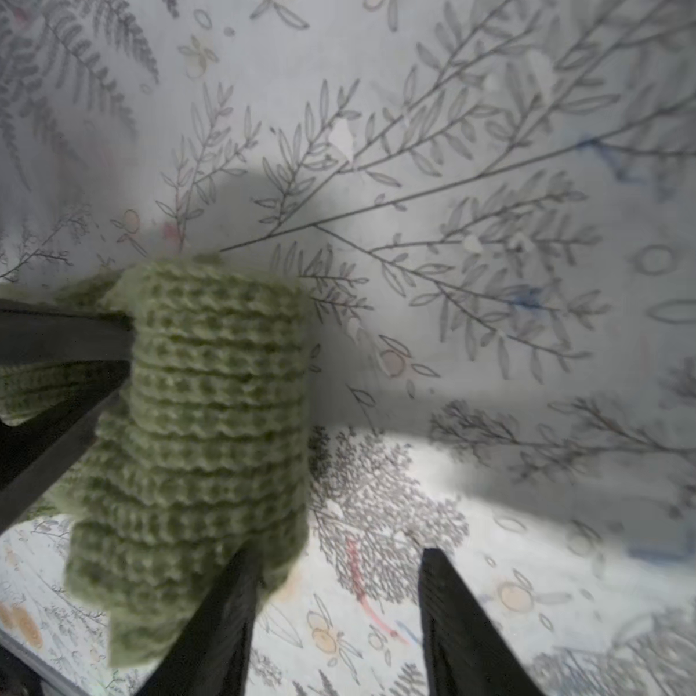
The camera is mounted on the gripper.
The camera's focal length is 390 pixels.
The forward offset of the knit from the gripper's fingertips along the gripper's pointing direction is 0.9 centimeters.
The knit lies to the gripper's left.
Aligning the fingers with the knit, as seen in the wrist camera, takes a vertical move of 1.9 centimeters up.
